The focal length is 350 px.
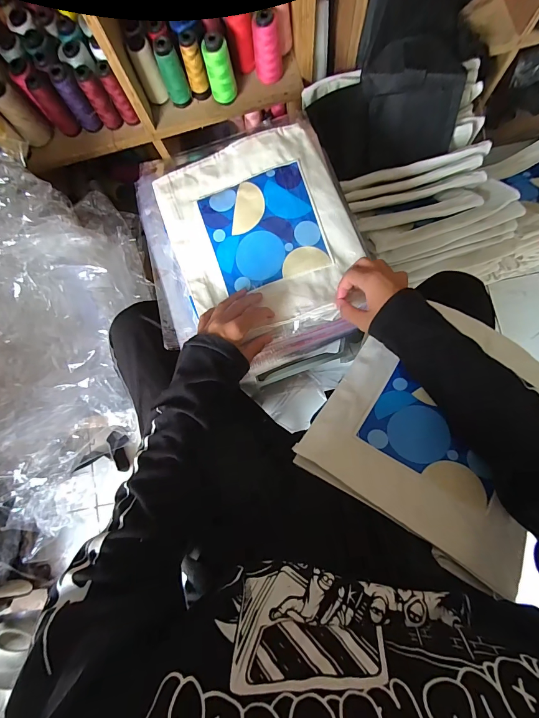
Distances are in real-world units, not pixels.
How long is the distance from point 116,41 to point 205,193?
0.320 meters

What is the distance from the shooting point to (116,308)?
0.640m

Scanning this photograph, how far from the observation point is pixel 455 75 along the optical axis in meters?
0.607

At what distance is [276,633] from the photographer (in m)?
0.262

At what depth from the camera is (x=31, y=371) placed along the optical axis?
0.658 meters

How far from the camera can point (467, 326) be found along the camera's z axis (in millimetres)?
457

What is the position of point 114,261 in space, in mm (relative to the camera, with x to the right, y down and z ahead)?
(-301, -189, 676)

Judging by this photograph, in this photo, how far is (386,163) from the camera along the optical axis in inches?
26.51

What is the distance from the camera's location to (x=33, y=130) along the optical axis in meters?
0.705

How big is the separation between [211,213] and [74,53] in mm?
464

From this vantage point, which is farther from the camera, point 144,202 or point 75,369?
point 75,369

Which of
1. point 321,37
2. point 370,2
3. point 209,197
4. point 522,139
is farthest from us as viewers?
point 522,139

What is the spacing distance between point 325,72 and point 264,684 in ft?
3.170

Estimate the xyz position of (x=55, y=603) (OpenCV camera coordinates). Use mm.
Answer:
(-188, 214, 305)

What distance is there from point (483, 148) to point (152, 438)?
75.1 cm

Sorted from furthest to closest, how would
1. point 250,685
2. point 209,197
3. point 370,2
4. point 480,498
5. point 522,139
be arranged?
point 522,139, point 370,2, point 209,197, point 480,498, point 250,685

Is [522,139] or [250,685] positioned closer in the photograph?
[250,685]

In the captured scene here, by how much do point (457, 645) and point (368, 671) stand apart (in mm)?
59

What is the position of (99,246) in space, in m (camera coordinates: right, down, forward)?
(-0.332, -0.221, 0.681)

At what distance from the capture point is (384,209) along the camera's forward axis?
0.724m

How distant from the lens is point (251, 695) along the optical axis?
21.9 cm

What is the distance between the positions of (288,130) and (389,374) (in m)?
0.382
